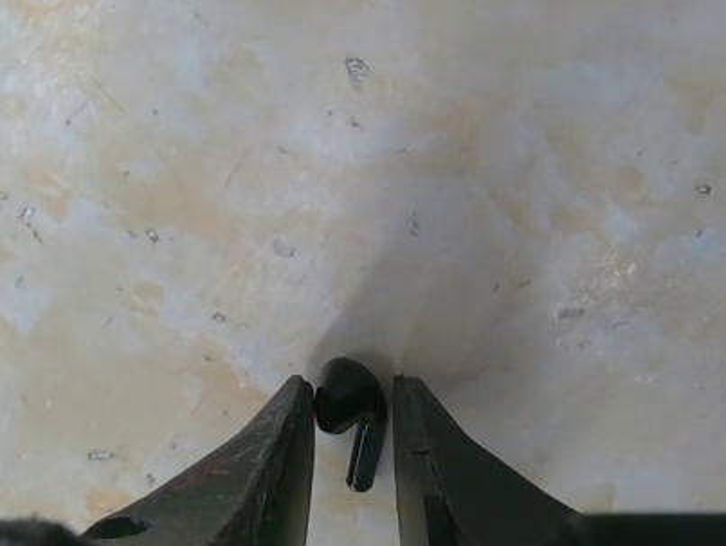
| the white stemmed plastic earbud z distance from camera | not in this picture |
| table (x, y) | 555,127 |
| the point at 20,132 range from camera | 6 inches |
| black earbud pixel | 343,393 |
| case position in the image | not found |
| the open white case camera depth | open white case not visible |
